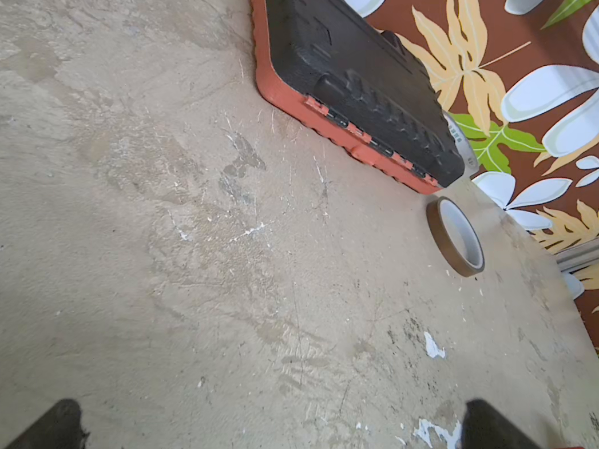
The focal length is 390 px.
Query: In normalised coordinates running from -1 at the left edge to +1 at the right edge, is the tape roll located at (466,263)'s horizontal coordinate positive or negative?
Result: positive
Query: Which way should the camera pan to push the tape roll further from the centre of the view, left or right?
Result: left
